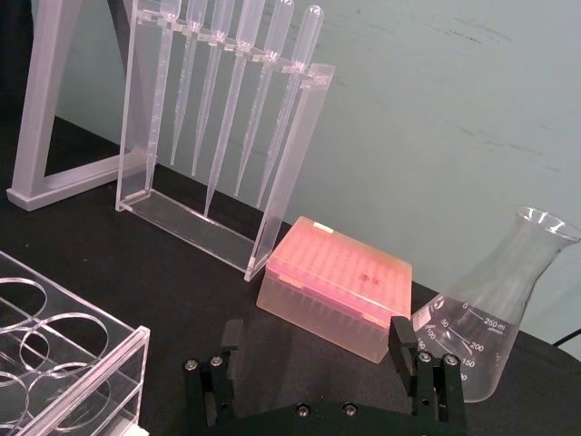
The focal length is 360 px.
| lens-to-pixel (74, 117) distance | 85.8 cm. |
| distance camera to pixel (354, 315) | 27.1 cm. |
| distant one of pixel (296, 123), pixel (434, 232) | Pixel (434, 232). |
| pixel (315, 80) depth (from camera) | 25.1 cm. |
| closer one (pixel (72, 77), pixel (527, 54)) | Pixel (527, 54). |
